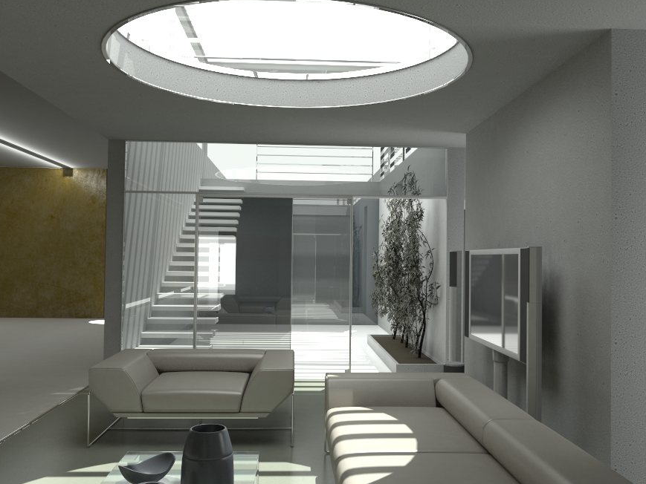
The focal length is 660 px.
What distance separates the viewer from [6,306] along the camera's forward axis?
47.3ft

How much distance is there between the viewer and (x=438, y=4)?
3.40 meters

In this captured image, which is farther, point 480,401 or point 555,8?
point 480,401

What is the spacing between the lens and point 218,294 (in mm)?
7488

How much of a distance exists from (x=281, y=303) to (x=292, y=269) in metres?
0.40

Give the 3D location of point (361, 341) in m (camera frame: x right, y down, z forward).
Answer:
(0.65, 1.66, 11.05)

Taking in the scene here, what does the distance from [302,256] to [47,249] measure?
9048mm

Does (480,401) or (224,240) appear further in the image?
(224,240)

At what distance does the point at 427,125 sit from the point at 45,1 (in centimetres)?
389

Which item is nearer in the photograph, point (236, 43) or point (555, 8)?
point (555, 8)

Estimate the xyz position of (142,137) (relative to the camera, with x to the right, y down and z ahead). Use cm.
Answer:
(-201, -116, 736)

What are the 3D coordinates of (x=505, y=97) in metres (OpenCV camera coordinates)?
(1.48, -1.17, 5.32)

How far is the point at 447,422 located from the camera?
3851 mm

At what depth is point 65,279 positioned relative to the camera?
1448 centimetres

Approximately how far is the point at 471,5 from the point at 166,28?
7.32 ft

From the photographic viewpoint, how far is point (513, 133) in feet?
17.6

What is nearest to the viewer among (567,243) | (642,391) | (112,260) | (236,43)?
(642,391)

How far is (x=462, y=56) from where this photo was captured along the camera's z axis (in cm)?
458

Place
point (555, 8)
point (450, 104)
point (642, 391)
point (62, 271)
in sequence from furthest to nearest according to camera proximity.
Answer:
point (62, 271) > point (450, 104) > point (642, 391) > point (555, 8)

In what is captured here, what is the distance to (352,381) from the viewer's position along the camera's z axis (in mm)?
4429

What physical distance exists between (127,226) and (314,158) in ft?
7.45

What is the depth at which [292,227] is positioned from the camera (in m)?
7.55

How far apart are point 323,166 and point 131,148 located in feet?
7.23
